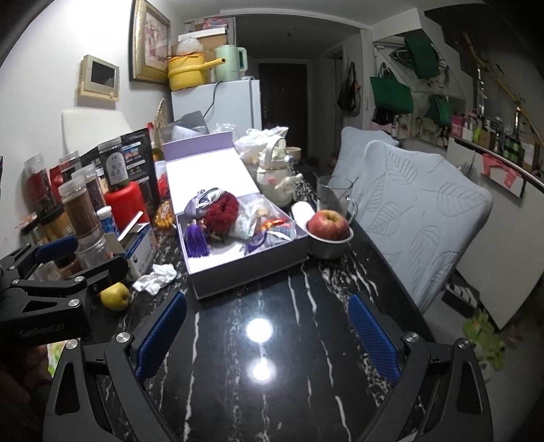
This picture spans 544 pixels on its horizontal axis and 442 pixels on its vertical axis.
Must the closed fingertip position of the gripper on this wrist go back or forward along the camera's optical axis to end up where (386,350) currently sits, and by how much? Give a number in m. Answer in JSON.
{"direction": "back", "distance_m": 0.061}

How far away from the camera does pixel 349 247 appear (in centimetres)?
43.2

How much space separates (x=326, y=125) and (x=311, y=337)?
352.1cm

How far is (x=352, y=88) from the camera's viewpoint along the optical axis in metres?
1.765

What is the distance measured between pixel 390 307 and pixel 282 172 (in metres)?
0.401

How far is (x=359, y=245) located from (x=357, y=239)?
0.026 meters

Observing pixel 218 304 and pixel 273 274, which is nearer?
pixel 218 304

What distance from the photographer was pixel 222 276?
32.9 centimetres

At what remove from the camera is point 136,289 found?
1.095ft

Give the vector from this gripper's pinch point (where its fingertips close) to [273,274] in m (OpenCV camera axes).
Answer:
(0.010, 0.041, 0.247)

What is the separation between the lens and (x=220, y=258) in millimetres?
413

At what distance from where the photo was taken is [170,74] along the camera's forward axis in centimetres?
82.8

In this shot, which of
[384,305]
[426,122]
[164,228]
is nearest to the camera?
[384,305]

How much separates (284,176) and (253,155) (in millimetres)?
158

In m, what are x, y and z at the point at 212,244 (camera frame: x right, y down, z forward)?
(-0.122, 0.028, 0.451)

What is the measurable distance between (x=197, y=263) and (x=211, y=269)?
0.344 feet

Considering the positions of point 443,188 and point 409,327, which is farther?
point 443,188

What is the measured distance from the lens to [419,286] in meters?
0.406

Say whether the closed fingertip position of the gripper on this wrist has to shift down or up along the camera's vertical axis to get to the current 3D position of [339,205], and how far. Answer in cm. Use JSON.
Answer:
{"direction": "up", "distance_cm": 9.5}

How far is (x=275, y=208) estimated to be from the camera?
1.557ft

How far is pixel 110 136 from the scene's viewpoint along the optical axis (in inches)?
20.16

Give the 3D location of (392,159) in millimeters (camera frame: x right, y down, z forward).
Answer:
(376, -219, 527)

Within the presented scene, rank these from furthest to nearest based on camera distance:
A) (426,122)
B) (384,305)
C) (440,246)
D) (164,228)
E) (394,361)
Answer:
(426,122)
(164,228)
(440,246)
(384,305)
(394,361)

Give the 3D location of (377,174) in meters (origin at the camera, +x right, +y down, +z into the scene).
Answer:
(0.339, -0.176, 0.567)

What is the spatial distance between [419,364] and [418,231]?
0.507 meters

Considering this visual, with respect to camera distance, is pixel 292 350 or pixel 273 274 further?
pixel 273 274

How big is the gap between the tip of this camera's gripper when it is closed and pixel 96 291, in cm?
11.5
